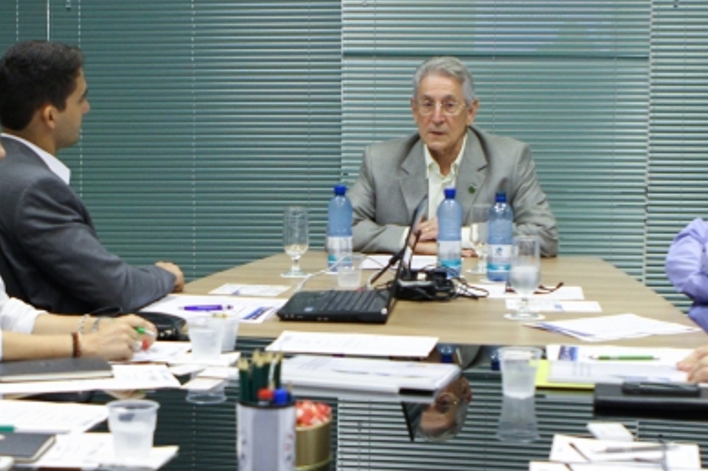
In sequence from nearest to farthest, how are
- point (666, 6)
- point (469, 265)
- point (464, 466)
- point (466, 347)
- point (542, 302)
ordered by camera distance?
point (464, 466) → point (466, 347) → point (542, 302) → point (469, 265) → point (666, 6)

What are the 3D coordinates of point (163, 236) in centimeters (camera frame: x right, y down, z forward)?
(-81, 0, 561)

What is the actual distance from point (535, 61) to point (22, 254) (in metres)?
2.60

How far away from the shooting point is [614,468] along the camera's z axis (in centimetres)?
174

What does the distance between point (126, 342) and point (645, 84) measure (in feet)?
10.7

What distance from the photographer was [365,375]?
7.76 feet

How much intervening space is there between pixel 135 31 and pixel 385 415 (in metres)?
3.74

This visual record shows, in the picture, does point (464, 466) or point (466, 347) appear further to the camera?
point (466, 347)

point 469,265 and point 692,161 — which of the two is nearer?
point 469,265

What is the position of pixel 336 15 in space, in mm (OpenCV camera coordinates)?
(-71, -897, 5480)

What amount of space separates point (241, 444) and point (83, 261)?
5.94 feet

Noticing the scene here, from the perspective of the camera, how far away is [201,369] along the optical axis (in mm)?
2472

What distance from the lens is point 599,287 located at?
3819 millimetres

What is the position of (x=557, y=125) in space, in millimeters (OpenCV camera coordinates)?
(809, -438, 5321)

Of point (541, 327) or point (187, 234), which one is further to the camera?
point (187, 234)

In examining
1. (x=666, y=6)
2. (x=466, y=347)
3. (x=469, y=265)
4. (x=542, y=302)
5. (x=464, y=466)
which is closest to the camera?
(x=464, y=466)

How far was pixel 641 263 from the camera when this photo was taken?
5320 millimetres

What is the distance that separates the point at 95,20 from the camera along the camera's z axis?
5.55 m

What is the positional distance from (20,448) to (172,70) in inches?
153

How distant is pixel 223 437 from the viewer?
191cm

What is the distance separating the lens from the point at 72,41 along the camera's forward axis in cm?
556

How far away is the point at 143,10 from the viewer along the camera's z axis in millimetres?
5534
